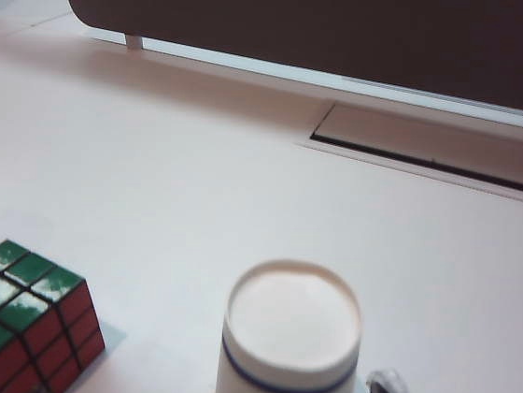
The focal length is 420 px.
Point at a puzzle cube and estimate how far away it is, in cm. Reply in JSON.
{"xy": [24, 329], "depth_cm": 18.6}
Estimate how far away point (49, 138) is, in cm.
42.1
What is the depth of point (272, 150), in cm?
42.0
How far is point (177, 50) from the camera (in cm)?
62.5
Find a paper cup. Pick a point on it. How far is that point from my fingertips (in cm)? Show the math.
Where the fingertips would meet: at (211, 389), depth ≈ 9.6 cm
Paper cup: at (292, 327), depth ≈ 15.7 cm
Forward = object depth - fingertip depth = 15.7 - 9.6 = 6.1 cm
Right of the fingertips ≈ 2.4 cm
Down from the fingertips ≈ 0.2 cm
Straight-line distance = √(forward² + right² + down²) = √(6.1² + 2.4² + 0.2²) = 6.6 cm
